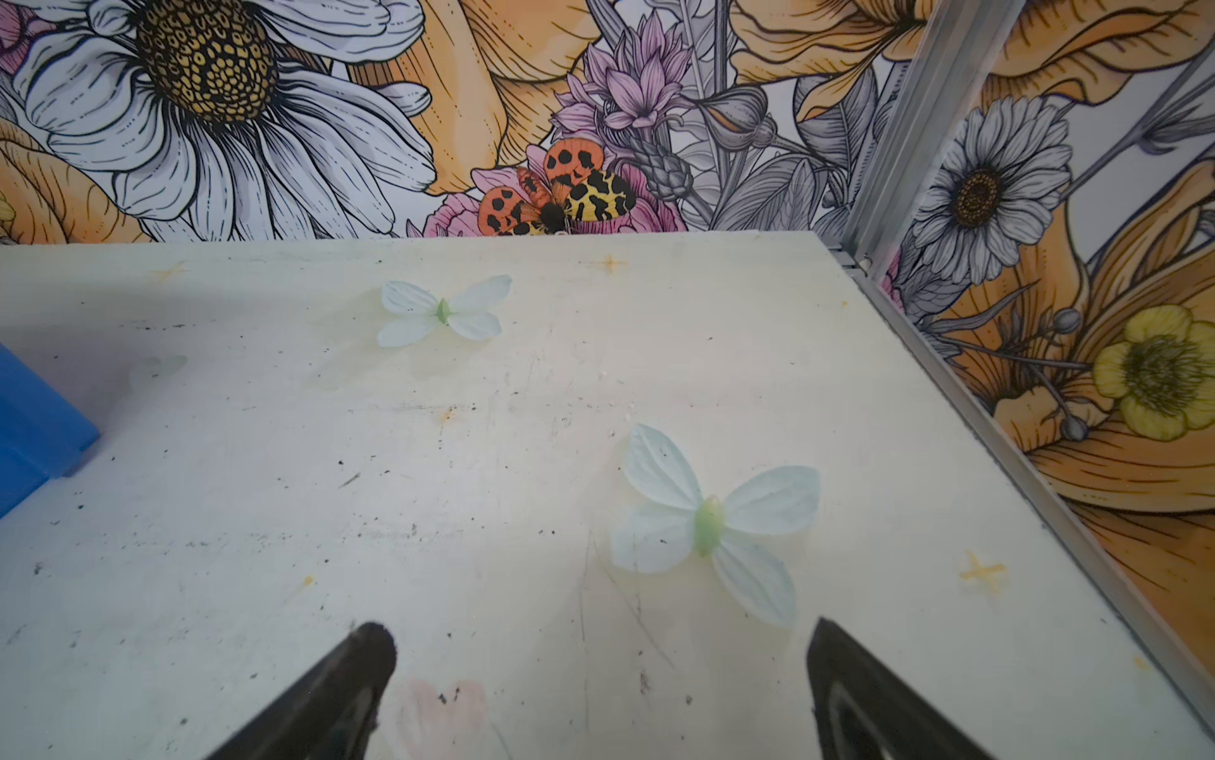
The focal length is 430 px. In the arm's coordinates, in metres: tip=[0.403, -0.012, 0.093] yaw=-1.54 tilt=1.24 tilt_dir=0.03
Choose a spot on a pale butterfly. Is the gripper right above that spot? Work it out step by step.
Pale butterfly: at (710, 526)
Spot straight below the gripper: (594, 722)
Error right in the image ≈ 0.057 m
Error up in the image ≈ 0.073 m
Image right, in the arm's axes = (cos(yaw), sin(yaw)) = (cos(-1.54), sin(-1.54)) = (0.031, -1.000)
Image up, in the arm's axes = (-sin(yaw), cos(yaw)) = (1.000, 0.031)
Move = error right × image right + error up × image up = 0.057 × (0.031, -1.000) + 0.073 × (1.000, 0.031) = (0.075, -0.055) m
New position = tip + move = (0.403, -0.012) + (0.075, -0.055) = (0.478, -0.067) m
Distance to move = √(0.075² + (-0.055)²) = 0.093 m
Lined up (within 0.02 m)? 0.093 ≥ 0.02, so no
